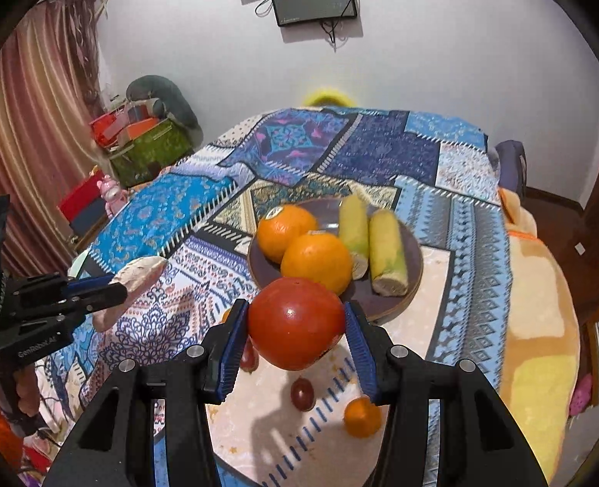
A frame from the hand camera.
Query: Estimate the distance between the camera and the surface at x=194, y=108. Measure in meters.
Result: 1.309 metres
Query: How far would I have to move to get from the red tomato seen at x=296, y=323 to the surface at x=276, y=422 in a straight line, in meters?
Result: 0.125 metres
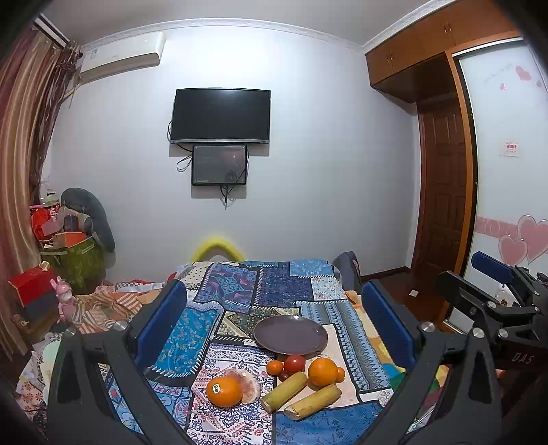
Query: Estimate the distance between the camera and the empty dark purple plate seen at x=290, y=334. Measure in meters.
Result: 0.509 metres
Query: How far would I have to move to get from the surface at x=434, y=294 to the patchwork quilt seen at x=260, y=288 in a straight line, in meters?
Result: 1.911 metres
